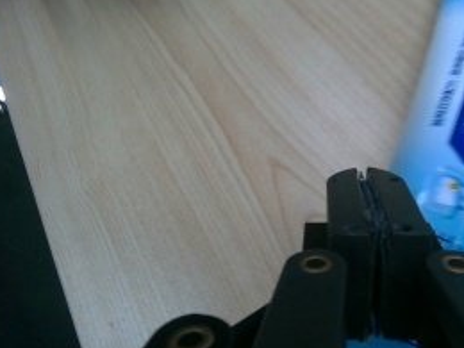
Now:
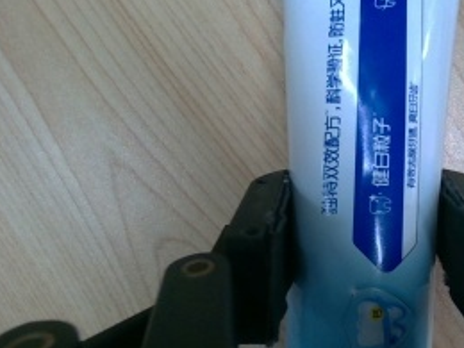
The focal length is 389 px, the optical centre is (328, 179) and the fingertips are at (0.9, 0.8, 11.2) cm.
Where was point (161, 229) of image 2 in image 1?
[308, 207]
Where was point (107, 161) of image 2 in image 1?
[271, 164]
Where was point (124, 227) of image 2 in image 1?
[280, 207]
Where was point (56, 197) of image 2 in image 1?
[231, 191]
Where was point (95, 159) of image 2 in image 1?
[262, 164]
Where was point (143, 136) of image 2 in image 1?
[298, 147]
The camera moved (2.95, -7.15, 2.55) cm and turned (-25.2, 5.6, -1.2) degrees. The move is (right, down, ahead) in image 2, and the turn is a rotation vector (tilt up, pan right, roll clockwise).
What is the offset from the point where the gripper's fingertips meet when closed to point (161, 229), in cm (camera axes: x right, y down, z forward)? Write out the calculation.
In image 1: (308, 207)
Lens distortion: small
With the camera's turn undone = (308, 207) rotated by (25.2, -5.6, 1.2) degrees = (267, 27)
Parallax in y = 27 - 229 = -202 px
Pixels from centre = 27 - 179 = -152 px
Depth = (focal length · move down - pixels from centre · move ahead) / parallax = (389 · (-7.15) - (-152) · 2.55) / (-202) = (-2781.35 - (-387.6)) / (-202) = -2393.75 / (-202) = 11.9 cm
Right of the camera = (x - centre x) · depth / focal length = (161 - 328) · 11.9 / 389 = -5.1 cm
Down from the camera = (y - centre y) · depth / focal length = (229 - 179) · 11.9 / 389 = 1.5 cm
From the fingertips = (right, down, depth) - fingertips = (-5.1, 1.5, 11.9) - (0.9, 0.8, 11.2) = (-6.0, 0.7, 0.7) cm
Between the fingers? no
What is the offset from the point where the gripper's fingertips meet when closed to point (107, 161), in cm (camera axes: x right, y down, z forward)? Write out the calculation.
In image 1: (271, 164)
Lens distortion: small
With the camera's turn undone = (271, 164) rotated by (25.2, -5.6, 1.2) degrees = (223, -27)
Parallax in y = -27 - 161 = -188 px
Pixels from centre = -27 - 179 = -206 px
Depth = (focal length · move down - pixels from centre · move ahead) / parallax = (389 · (-7.15) - (-206) · 2.55) / (-188) = (-2781.35 - (-525.3)) / (-188) = -2256.05 / (-188) = 12.0 cm
Right of the camera = (x - centre x) · depth / focal length = (107 - 328) · 12.0 / 389 = -6.8 cm
Down from the camera = (y - centre y) · depth / focal length = (161 - 179) · 12.0 / 389 = -0.6 cm
From the fingertips = (right, down, depth) - fingertips = (-6.8, -0.6, 12.0) - (0.9, 0.8, 11.2) = (-7.7, -1.4, 0.8) cm
Between the fingers? no
